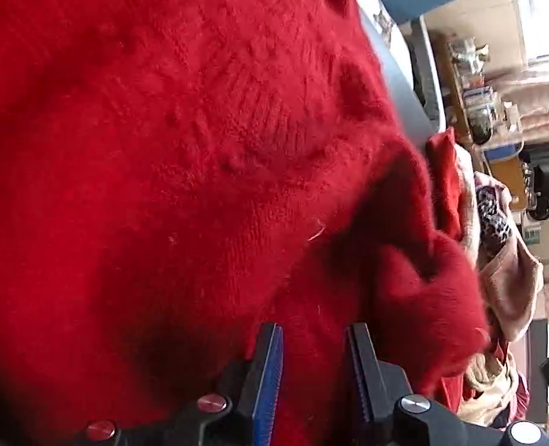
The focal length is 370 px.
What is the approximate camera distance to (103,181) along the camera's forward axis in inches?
4.58

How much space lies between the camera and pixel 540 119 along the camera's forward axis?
146.7 cm

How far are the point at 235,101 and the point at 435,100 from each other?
0.906 meters

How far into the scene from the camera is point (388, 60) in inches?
19.29

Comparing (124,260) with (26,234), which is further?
(124,260)

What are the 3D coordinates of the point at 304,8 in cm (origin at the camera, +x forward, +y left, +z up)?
(24.2, -1.8, 16.0)

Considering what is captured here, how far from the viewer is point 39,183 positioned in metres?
0.098

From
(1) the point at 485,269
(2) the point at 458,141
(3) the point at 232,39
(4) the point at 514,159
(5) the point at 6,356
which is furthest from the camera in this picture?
(4) the point at 514,159

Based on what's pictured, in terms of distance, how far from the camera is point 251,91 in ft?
0.587

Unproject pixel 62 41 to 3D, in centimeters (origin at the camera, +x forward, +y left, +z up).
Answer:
(10.9, 8.0, 6.7)

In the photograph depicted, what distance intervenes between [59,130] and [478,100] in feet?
5.045

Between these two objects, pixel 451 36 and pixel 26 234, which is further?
pixel 451 36

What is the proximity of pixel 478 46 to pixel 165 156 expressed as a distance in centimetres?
174.6

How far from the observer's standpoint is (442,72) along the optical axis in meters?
1.315

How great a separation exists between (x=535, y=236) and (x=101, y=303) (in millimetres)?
3212

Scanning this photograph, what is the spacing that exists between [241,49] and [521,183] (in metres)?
2.456

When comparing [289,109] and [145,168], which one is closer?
[145,168]

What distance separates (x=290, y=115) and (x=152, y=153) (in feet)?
0.297

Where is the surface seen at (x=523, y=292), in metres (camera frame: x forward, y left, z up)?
(0.546, -0.444, -0.124)

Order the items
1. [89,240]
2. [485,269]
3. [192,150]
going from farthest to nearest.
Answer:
[485,269] → [192,150] → [89,240]

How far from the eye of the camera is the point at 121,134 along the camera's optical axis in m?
0.123

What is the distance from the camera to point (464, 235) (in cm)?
56.2

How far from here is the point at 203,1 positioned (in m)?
0.164
